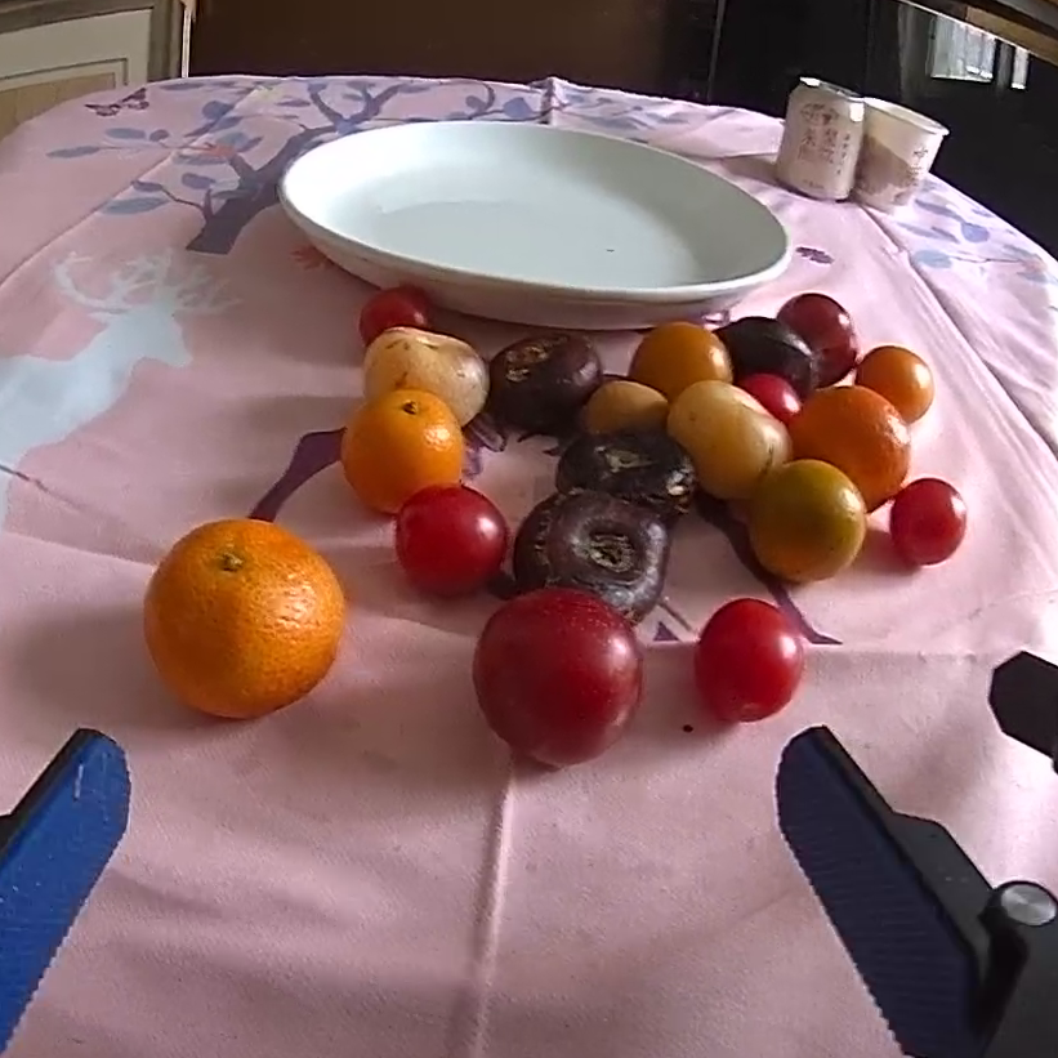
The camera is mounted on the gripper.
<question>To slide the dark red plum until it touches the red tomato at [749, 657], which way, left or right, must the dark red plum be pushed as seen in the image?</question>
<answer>right</answer>
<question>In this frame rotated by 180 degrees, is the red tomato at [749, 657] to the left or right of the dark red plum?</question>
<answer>left</answer>
